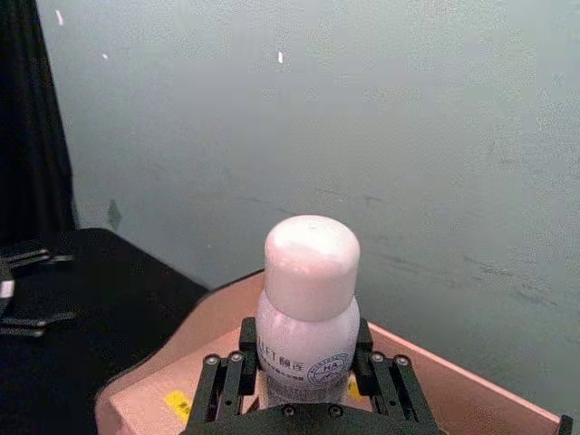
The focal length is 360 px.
Distance of the point at column 517, row 361 from the lens? (Unit: centimetres)
31.9 cm
Report the depth value at the point at column 348, row 91. (Unit: centimetres)
36.5 cm
What's the additional depth of the point at column 361, row 149 compared with the point at column 314, row 414? (Unit: centimetres)
27.2 cm
